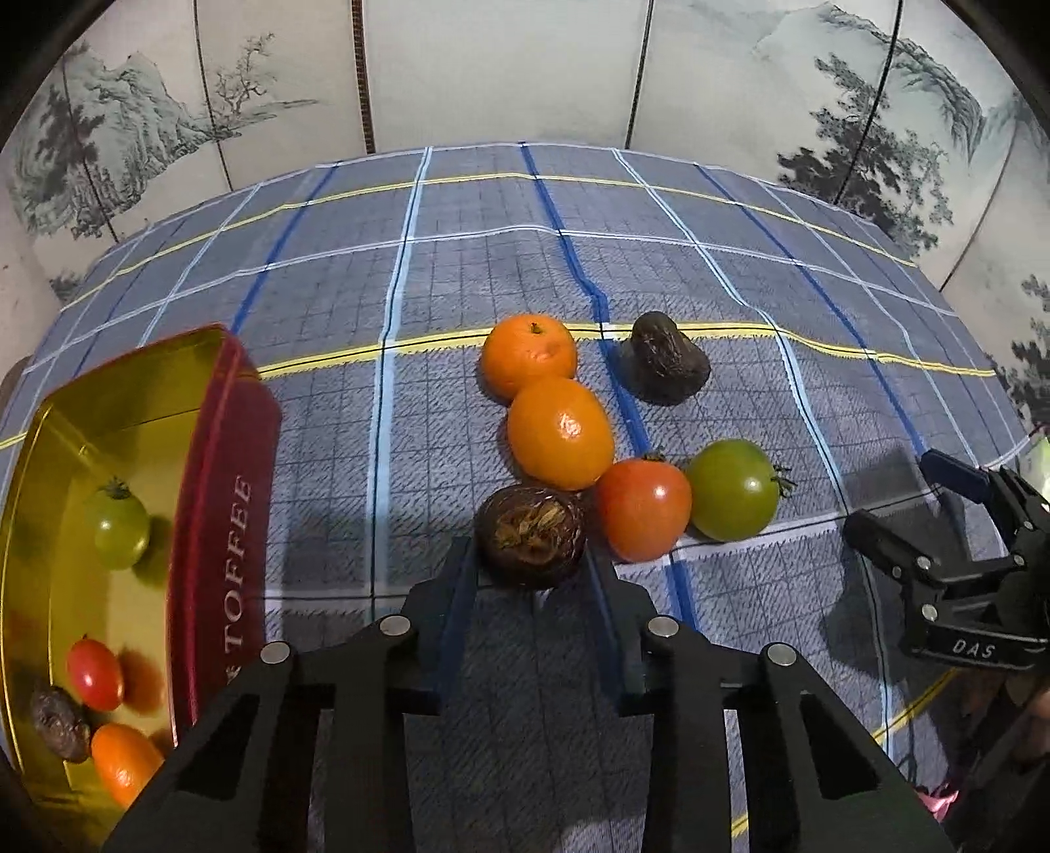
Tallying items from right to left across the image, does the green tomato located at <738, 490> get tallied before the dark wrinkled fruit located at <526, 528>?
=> Yes.
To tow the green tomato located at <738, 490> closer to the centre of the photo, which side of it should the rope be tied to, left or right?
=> Left.
